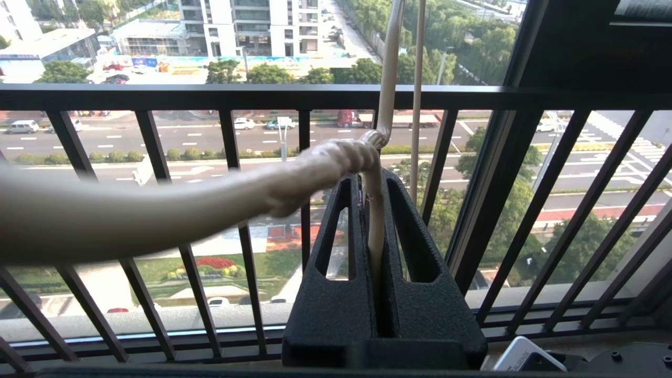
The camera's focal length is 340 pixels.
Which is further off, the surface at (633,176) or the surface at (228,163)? the surface at (633,176)
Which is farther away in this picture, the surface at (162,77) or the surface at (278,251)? the surface at (278,251)
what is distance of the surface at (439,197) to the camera 0.670 metres
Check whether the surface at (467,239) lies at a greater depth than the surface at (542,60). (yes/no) yes
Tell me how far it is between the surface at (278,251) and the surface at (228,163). 0.227 metres
